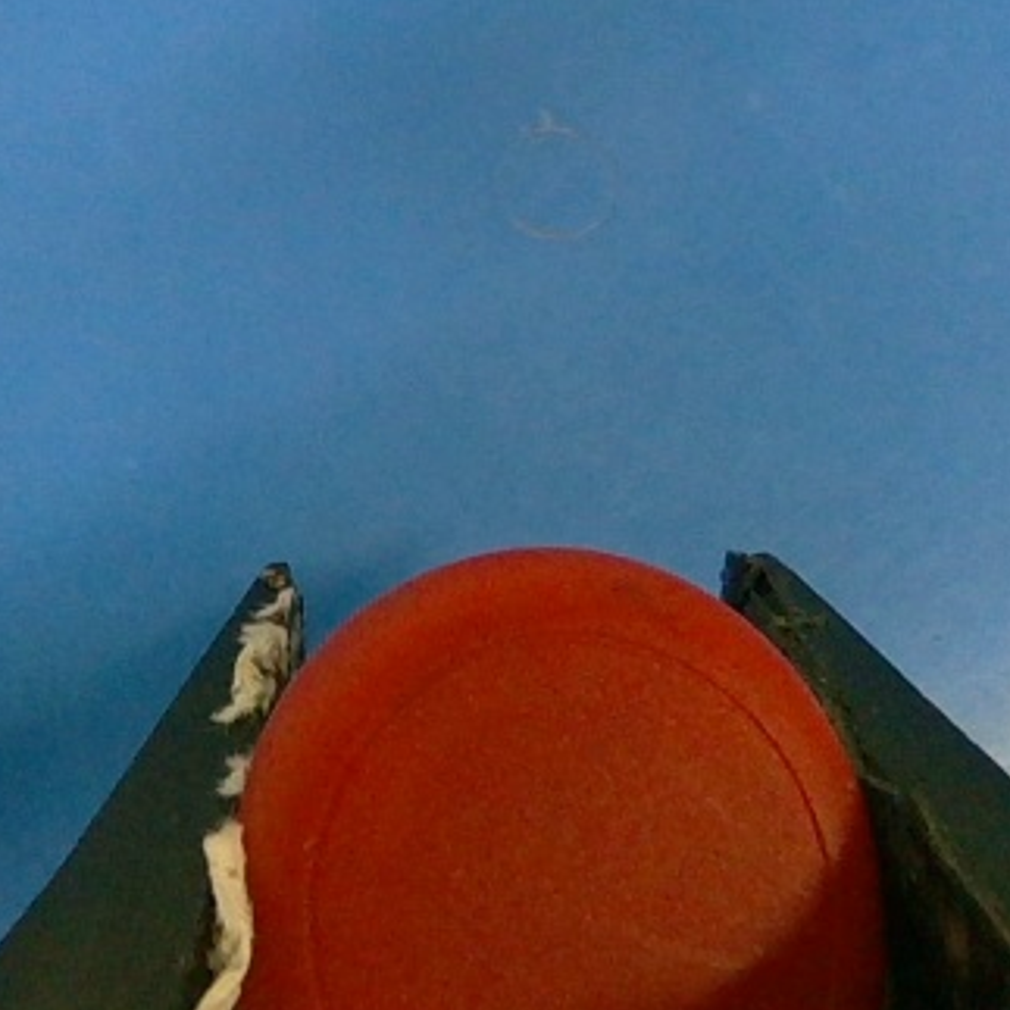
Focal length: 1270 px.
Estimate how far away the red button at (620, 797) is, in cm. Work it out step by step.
True span: about 3.5 cm
Endpoints: (245, 797), (858, 797)
Apparent span = 858 - 245 = 613 px
Distance from the camera = focal length * true span / apparent span = 1270 * 3.5 / 613 = 7.3 cm
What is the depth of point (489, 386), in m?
0.153
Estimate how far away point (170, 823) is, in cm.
7.0
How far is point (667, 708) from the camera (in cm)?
7.3
